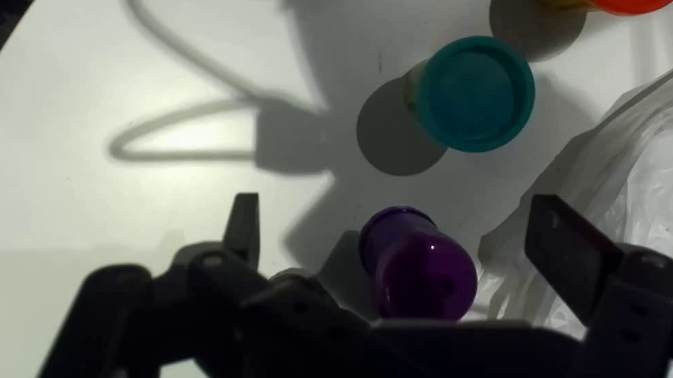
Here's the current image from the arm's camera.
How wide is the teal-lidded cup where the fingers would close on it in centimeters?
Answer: about 5.1 centimetres
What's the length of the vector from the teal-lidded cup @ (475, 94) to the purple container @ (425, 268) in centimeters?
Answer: about 8.0 centimetres
